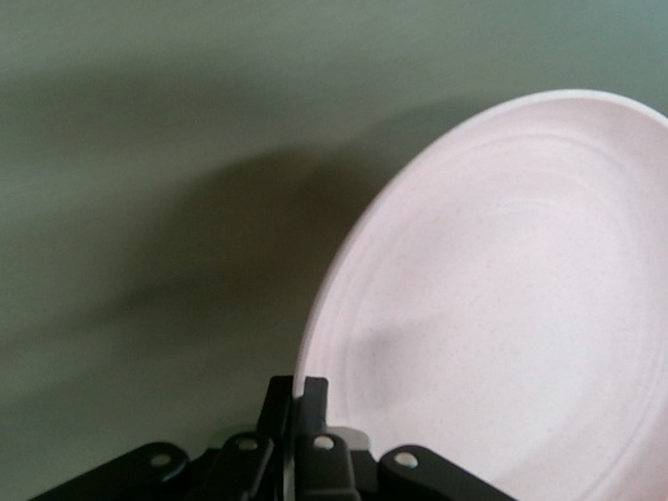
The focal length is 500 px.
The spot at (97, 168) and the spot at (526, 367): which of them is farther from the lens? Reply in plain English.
the spot at (526, 367)
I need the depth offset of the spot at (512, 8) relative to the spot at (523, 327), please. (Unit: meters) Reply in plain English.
Around 0.052 metres, I think.
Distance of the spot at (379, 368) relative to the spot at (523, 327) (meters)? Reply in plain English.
Looks like 0.066 metres.
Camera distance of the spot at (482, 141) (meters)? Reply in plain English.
Roughly 0.165 metres from the viewpoint.
